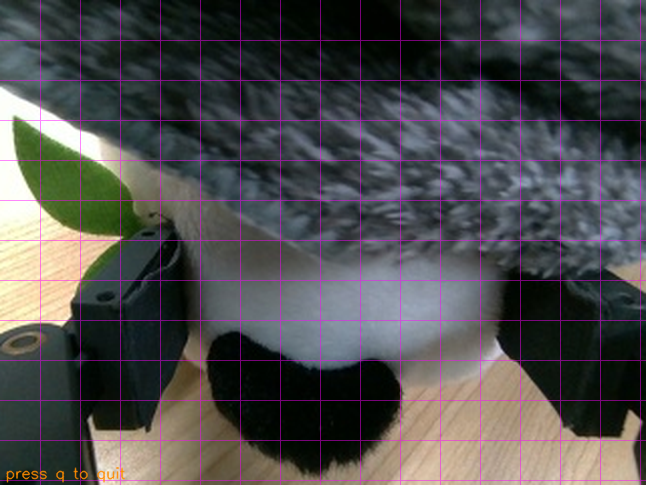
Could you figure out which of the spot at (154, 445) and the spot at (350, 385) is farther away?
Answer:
the spot at (154, 445)
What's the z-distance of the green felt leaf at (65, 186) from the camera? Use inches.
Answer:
3.5 inches
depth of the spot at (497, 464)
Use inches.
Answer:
5.5 inches
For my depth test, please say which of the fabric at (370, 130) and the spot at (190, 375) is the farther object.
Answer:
the spot at (190, 375)
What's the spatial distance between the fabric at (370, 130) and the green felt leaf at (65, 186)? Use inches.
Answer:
2.6 inches
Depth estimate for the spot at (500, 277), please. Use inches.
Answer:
3.4 inches
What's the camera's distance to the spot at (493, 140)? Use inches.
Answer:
2.6 inches
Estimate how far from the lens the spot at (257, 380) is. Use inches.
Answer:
3.1 inches
